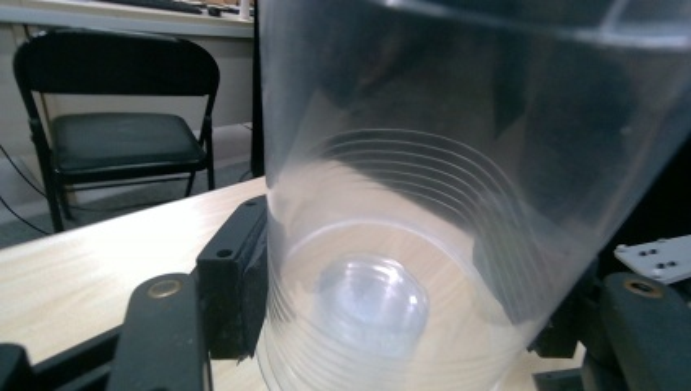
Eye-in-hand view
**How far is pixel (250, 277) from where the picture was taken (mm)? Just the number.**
74

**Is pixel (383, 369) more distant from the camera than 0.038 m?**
yes

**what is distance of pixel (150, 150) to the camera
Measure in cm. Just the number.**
104.7

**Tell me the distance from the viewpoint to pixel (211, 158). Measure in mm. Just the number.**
1155

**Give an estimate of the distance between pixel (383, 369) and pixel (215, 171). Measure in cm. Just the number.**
171.2

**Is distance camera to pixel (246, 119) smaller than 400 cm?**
yes

